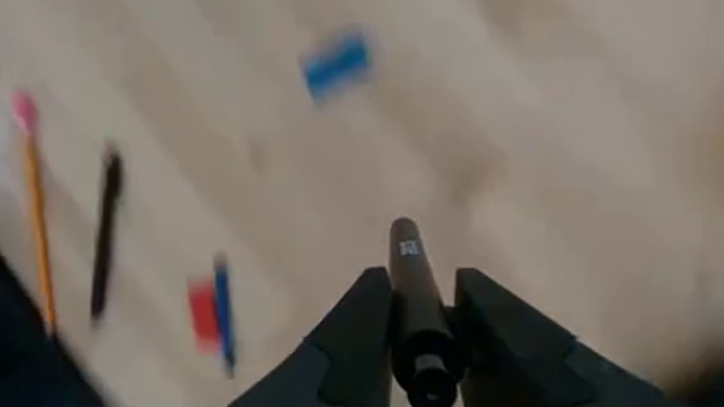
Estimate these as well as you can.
Need to know the nearer one: the spot at pixel column 704, row 151 or the black pen located at column 415, row 297. Answer in a sentence. Checking the spot at pixel column 704, row 151 against the black pen located at column 415, row 297, the one with less depth is the black pen located at column 415, row 297.
the depth at the spot at pixel column 460, row 339 in cm? Roughly is fine. Answer in a sentence. The spot at pixel column 460, row 339 appears at a camera distance of 9 centimeters.
Tell me the distance between the camera and the spot at pixel column 236, row 93. (in cm) Roughly is fine. Answer in a sentence. The range from the camera to the spot at pixel column 236, row 93 is 41 centimeters.
Pick the farther one: the spot at pixel column 551, row 43 or the spot at pixel column 160, row 184. Answer in a sentence. Of the spot at pixel column 551, row 43 and the spot at pixel column 160, row 184, the camera is farther from the spot at pixel column 160, row 184.
